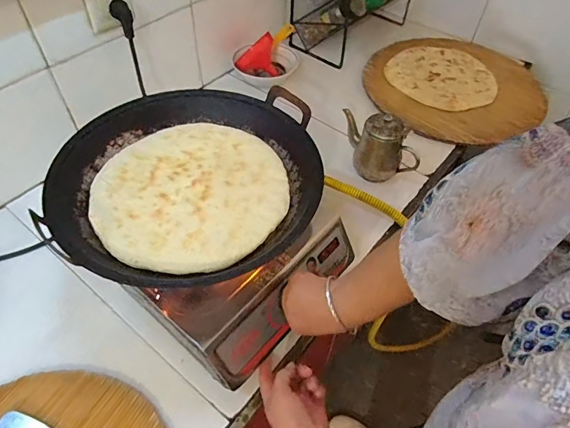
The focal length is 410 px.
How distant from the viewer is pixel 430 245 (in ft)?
1.106

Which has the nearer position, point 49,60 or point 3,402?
point 3,402

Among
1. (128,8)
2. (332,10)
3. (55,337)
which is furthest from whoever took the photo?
(332,10)

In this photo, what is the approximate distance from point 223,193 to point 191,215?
0.059 meters

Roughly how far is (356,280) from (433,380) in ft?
3.580

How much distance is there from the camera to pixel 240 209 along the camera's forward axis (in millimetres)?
581

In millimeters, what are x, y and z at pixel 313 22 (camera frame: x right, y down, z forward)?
(76, -510, 1093)

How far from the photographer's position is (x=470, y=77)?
1.042 metres

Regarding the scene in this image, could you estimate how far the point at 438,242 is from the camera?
333 millimetres

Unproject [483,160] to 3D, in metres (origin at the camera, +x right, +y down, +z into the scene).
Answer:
(0.154, -0.042, 0.319)

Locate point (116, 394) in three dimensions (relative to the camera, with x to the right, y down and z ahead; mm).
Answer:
(-235, 251, 572)

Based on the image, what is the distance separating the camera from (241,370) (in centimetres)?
55.2

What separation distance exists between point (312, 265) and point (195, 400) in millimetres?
253

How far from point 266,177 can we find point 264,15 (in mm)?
627

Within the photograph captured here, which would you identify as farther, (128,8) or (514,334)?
(128,8)

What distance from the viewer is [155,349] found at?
0.621 metres

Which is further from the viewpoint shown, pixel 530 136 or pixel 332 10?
pixel 332 10

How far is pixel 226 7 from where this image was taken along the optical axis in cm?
100.9

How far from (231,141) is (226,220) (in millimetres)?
161

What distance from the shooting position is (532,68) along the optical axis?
114.5 cm

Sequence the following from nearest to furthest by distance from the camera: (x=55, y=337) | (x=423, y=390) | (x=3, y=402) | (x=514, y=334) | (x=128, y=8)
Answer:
(x=514, y=334) < (x=3, y=402) < (x=55, y=337) < (x=128, y=8) < (x=423, y=390)

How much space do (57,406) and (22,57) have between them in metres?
0.547

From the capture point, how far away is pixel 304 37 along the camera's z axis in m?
1.137
